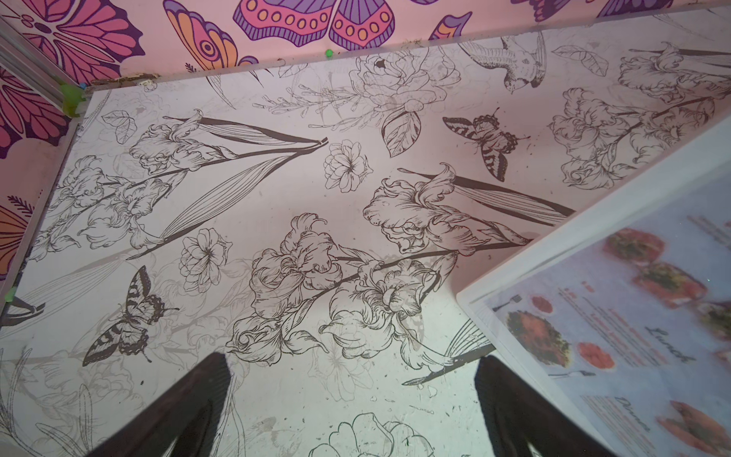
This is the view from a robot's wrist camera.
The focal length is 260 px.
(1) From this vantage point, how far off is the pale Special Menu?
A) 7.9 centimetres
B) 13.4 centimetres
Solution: B)
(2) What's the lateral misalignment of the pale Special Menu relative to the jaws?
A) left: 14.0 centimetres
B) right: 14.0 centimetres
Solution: B)
